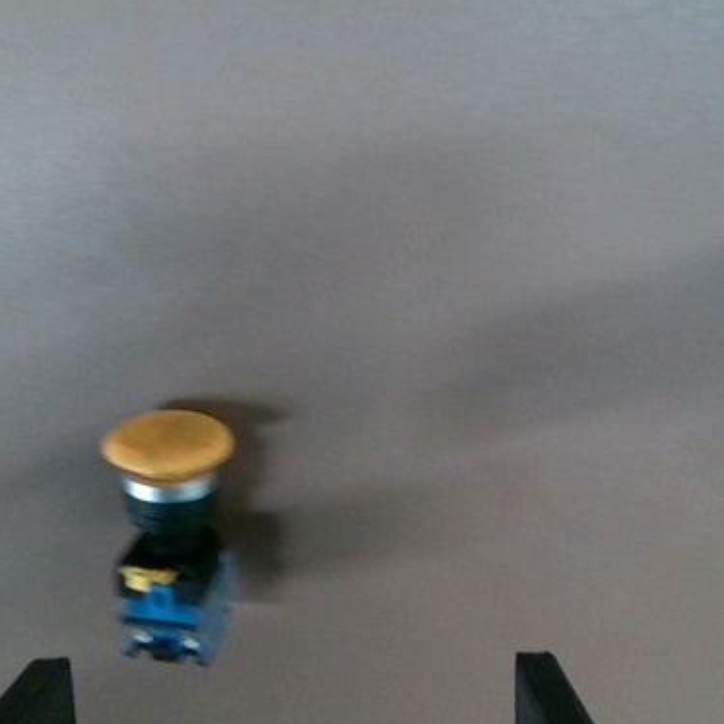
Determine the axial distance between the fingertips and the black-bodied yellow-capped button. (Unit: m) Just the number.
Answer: 0.074
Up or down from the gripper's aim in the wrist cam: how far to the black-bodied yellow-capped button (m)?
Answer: up by 0.036
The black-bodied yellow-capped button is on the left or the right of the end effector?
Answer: left
